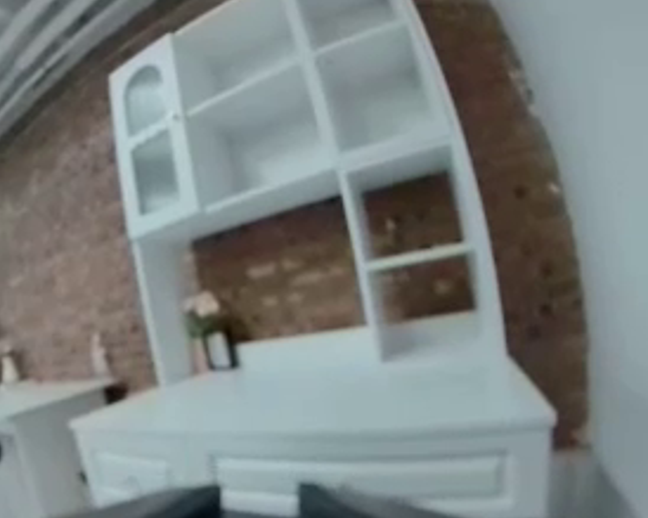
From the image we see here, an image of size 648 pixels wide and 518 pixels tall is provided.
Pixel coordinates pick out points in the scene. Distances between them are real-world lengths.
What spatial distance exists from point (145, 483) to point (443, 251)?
85.0 centimetres

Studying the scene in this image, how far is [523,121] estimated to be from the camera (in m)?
1.04

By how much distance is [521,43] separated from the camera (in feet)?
3.20

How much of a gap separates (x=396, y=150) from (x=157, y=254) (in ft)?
2.77

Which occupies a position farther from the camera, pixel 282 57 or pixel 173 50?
pixel 282 57

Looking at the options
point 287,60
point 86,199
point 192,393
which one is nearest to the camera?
point 192,393

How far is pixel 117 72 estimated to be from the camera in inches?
42.99

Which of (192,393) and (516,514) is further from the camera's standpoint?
(192,393)

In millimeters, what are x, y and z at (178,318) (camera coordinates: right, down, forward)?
(-516, 204, 1166)

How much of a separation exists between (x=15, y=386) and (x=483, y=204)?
99.79 inches

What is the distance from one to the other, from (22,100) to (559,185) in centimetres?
270.5

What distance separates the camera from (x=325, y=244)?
3.927ft

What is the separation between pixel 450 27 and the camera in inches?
43.33

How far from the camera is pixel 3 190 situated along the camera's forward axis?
1.80 m

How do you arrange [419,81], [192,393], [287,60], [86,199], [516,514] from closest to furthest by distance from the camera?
1. [516,514]
2. [192,393]
3. [419,81]
4. [287,60]
5. [86,199]

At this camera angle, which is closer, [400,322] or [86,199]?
[400,322]

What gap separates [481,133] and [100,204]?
5.322ft

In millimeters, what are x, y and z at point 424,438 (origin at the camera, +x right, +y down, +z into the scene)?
(148, 245, 453)

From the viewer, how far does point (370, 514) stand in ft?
0.26

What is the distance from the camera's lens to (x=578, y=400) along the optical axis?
3.146 ft

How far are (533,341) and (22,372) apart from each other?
2.76m

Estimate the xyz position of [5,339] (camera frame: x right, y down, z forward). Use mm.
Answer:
(-2177, 491, 1772)

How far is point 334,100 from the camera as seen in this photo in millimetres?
1014
